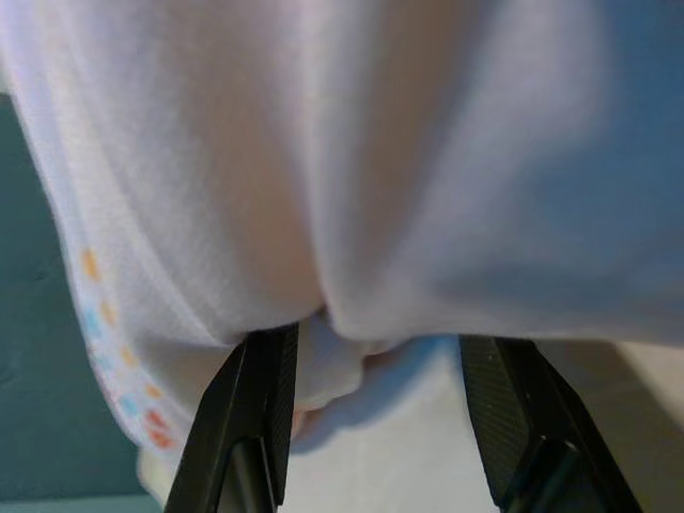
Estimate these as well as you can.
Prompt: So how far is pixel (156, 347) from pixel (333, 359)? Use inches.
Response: 1.5 in

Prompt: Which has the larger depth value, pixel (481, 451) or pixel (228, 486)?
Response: Pixel (481, 451)

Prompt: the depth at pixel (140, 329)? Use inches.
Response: 3.5 in

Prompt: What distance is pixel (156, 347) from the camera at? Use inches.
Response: 3.5 in

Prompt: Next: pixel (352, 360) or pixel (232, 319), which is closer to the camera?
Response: Pixel (232, 319)

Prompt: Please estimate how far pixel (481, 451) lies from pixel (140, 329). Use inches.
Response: 2.9 in

